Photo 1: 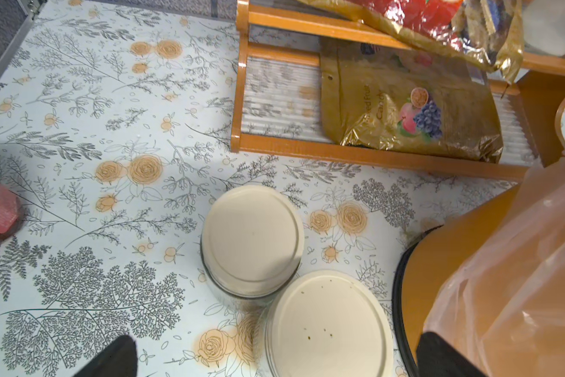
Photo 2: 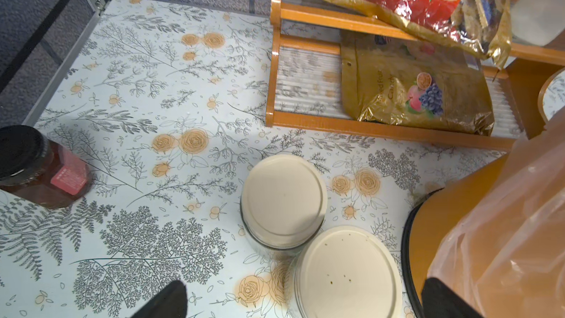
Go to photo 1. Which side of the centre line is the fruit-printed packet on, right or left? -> Right.
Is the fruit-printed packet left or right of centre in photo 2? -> Right.
